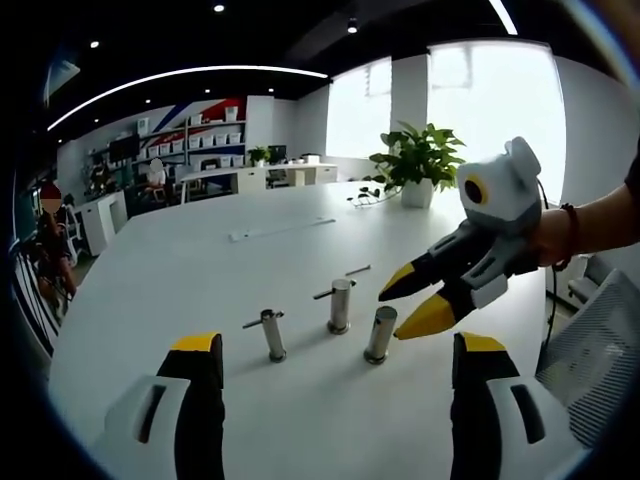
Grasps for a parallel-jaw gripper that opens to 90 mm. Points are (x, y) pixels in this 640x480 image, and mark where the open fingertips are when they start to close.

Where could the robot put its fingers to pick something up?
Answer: [[302, 323], [362, 293]]

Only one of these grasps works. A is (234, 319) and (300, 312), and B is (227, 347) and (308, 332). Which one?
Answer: B

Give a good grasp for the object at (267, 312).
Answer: [[230, 340], [304, 335]]

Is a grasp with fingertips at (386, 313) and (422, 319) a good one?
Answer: No

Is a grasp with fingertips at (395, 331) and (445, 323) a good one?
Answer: No

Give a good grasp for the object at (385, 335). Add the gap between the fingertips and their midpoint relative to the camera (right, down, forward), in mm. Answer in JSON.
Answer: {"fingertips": [[360, 330], [401, 339]], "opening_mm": 41, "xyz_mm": [46, 87, 185]}

